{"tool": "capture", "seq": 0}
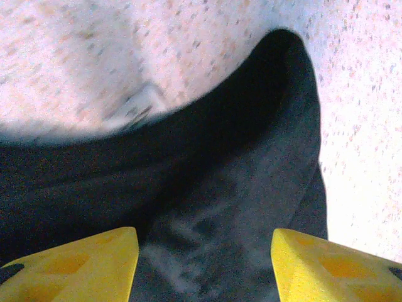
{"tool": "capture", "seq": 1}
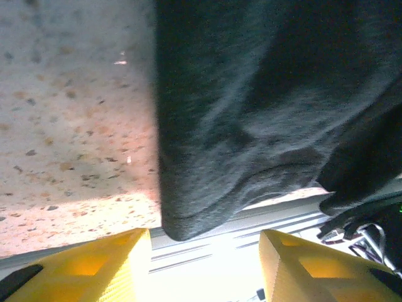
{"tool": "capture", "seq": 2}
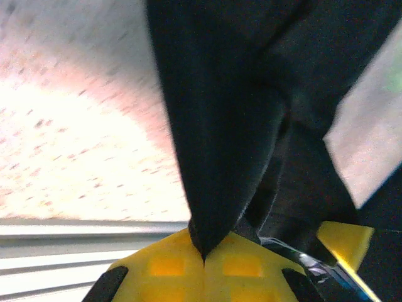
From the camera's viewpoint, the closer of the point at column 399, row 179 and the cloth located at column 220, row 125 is the cloth located at column 220, row 125.
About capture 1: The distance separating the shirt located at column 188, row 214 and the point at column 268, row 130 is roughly 46 millimeters.
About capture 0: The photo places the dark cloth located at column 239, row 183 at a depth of 153 millimeters.
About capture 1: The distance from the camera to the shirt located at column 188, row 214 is 99 millimeters.
